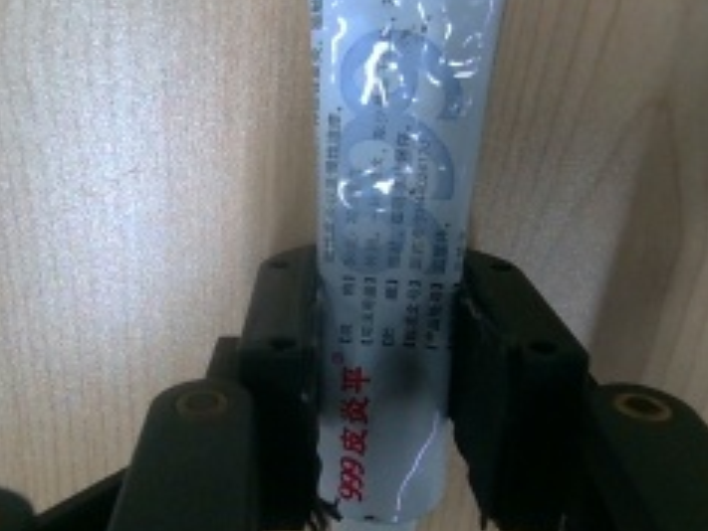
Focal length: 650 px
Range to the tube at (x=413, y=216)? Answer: 7.6 cm.
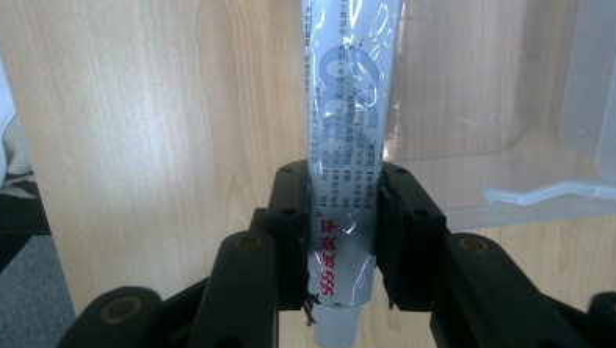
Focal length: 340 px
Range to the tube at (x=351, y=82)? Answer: 8.2 cm.
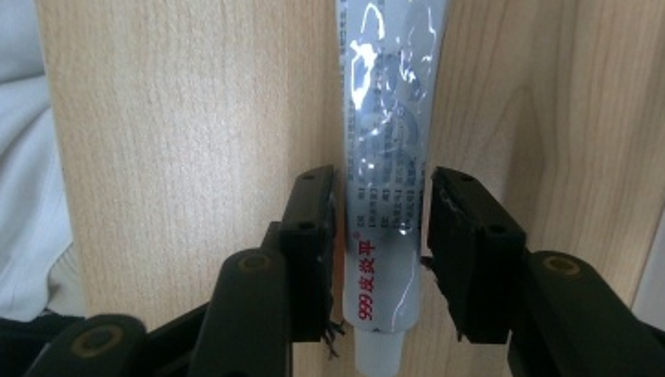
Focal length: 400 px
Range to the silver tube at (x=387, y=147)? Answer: 8.1 cm.
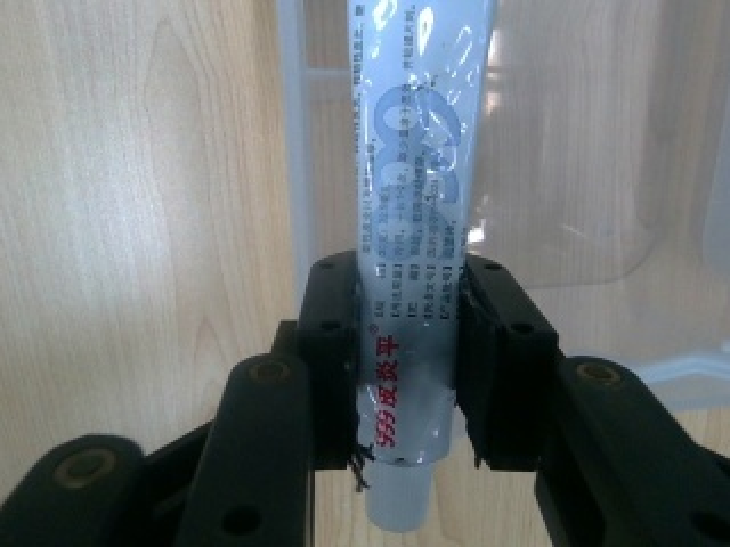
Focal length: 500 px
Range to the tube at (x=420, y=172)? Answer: 8.4 cm.
